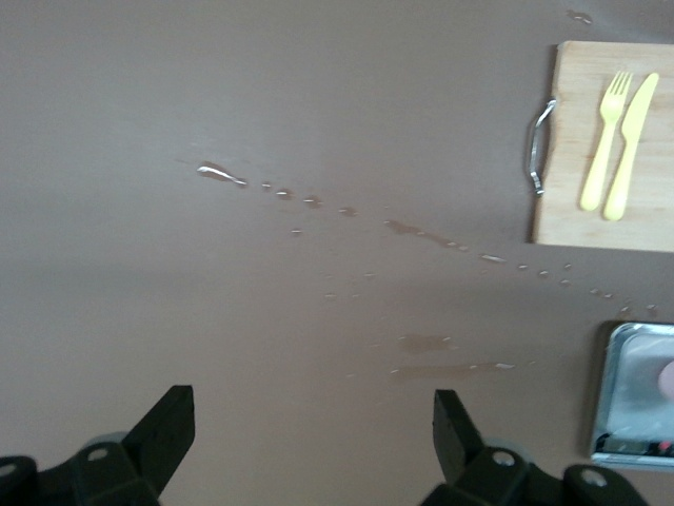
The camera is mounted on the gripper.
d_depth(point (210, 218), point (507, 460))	42.4 cm
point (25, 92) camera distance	50.3 cm
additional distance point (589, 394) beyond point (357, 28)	7.4 cm
